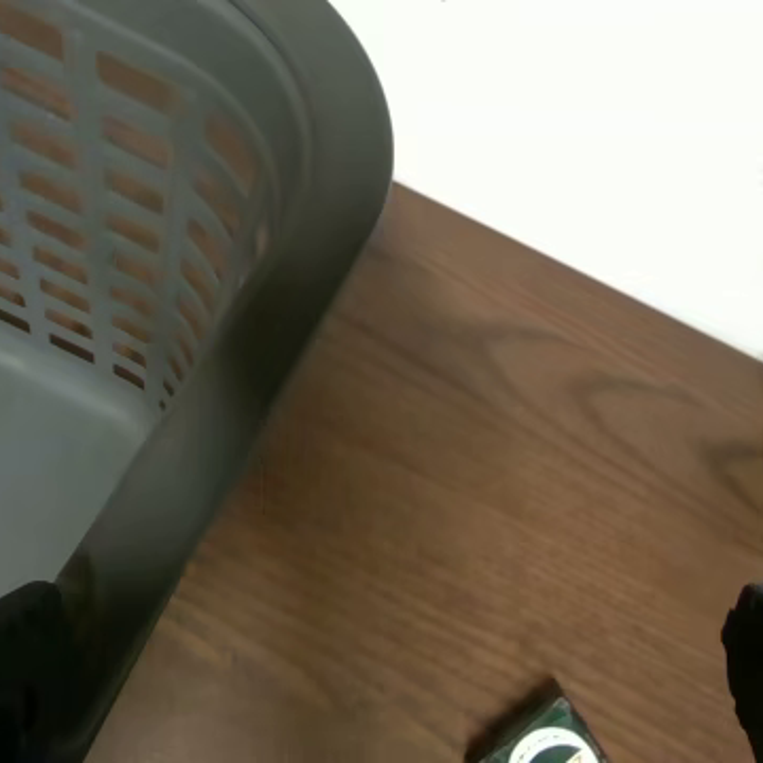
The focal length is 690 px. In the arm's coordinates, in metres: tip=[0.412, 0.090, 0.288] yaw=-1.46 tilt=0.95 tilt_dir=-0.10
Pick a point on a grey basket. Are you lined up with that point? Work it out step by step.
Grey basket: pixel (24, 181)
Going straight down, the gripper lands at: (216, 696)
Error right in the image ~ -0.105 m
Error up in the image ~ 0.174 m
Image right, in the arm's axes = (cos(yaw), sin(yaw)) = (cos(-1.46), sin(-1.46)) = (0.111, -0.994)
Image up, in the arm's axes = (-sin(yaw), cos(yaw)) = (0.994, 0.111)
Move = error right * image right + error up * image up = -0.105 * (0.111, -0.994) + 0.174 * (0.994, 0.111) = (0.161, 0.124) m
New position = tip + move = (0.412, 0.090) + (0.161, 0.124) = (0.573, 0.214) m
Distance to move = sqrt(0.161**2 + 0.124**2) = 0.203 m
Lined up (within 0.02 m)? 0.203 >= 0.02, so no
